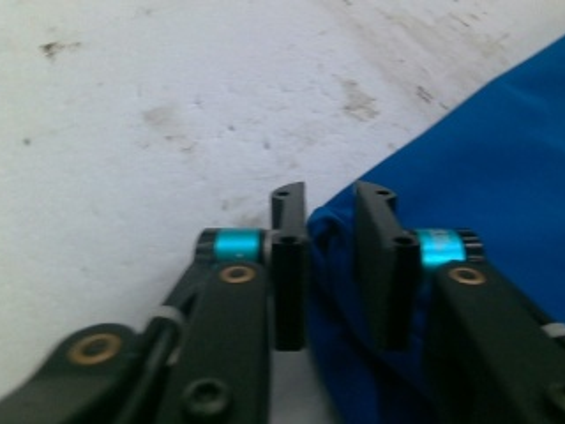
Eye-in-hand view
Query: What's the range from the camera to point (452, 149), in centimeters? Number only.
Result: 13.2
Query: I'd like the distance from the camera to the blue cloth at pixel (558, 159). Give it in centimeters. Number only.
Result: 13.9
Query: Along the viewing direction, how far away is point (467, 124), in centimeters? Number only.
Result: 14.2
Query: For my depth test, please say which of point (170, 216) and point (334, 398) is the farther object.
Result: point (170, 216)
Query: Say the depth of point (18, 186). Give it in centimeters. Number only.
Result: 11.6
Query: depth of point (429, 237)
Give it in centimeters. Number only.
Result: 8.5
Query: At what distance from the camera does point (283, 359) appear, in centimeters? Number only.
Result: 9.6
